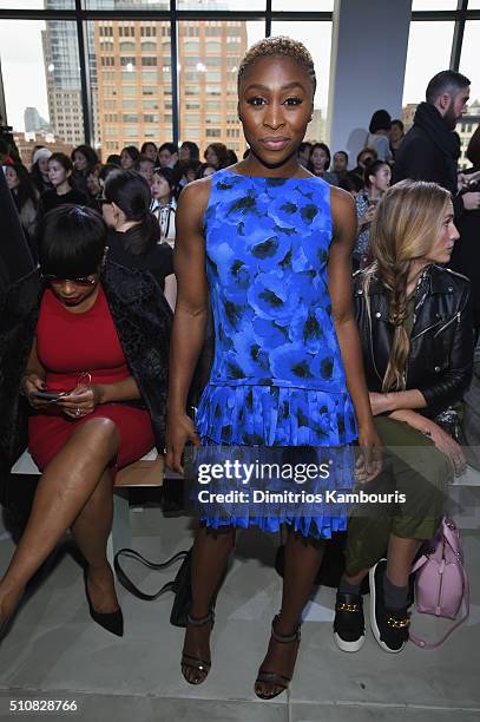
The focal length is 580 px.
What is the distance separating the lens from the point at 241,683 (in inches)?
63.7

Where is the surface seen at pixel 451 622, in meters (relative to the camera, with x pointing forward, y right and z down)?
(1.85, 0.67, 0.83)

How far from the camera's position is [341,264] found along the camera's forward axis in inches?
54.5

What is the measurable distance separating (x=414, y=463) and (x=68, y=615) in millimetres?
1181

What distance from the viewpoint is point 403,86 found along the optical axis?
8367 millimetres

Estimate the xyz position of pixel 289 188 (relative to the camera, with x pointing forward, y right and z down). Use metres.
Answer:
(1.30, 0.11, -0.38)

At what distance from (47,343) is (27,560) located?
24.7 inches

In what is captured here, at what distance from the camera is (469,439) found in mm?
2043

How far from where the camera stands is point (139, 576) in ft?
6.73

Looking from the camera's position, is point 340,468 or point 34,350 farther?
point 34,350

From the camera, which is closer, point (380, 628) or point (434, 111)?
point (380, 628)

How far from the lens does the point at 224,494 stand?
1.45 meters

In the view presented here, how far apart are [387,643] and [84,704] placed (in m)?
0.88

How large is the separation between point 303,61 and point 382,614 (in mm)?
1522

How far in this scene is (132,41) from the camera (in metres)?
8.79

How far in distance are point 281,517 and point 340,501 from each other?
0.15 meters

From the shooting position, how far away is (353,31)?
26.5 feet

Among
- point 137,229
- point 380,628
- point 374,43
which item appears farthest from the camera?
point 374,43

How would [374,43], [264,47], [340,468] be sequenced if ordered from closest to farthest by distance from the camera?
[264,47]
[340,468]
[374,43]

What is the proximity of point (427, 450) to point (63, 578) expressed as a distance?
4.28 ft

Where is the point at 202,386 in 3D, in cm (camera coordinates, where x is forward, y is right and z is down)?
(215, -14, 9)

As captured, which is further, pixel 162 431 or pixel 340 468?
pixel 162 431

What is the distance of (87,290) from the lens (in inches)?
66.4
